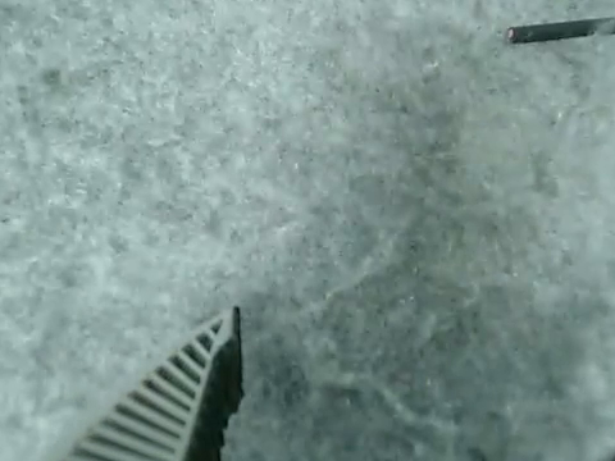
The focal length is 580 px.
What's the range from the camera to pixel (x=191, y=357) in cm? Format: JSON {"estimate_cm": 10.7}
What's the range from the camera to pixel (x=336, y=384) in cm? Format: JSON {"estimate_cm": 13.9}
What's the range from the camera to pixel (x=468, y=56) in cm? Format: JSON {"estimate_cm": 16.2}
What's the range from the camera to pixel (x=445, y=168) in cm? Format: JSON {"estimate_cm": 15.4}
